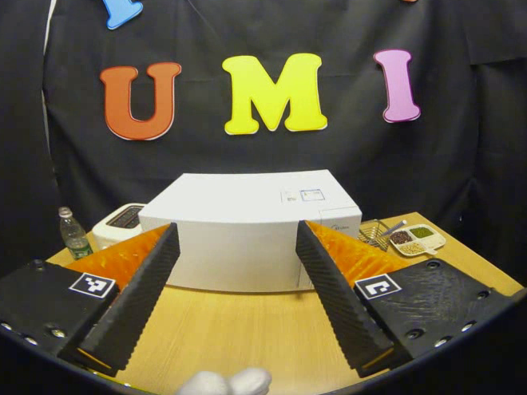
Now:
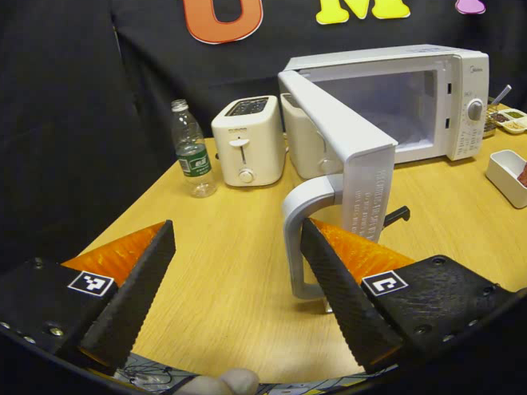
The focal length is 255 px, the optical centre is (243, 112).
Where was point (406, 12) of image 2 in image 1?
[323, 123]
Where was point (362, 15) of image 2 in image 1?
[273, 127]
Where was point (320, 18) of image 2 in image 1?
[228, 128]
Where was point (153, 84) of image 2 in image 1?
[73, 163]
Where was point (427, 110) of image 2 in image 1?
hidden
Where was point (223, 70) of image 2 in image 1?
[133, 165]
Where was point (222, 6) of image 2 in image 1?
[138, 102]
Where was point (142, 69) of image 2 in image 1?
[63, 147]
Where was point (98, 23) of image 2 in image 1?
[30, 96]
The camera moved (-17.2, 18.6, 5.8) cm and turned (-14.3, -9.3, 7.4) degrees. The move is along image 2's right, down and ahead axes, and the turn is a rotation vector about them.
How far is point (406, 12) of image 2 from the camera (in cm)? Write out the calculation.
Same point in image 1: (323, 123)
Lens distortion: too large to triangulate
Depth ≈ 70.0 cm
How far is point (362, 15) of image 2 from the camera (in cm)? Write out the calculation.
Same point in image 1: (273, 127)
Lens distortion: too large to triangulate
Depth ≈ 73.4 cm
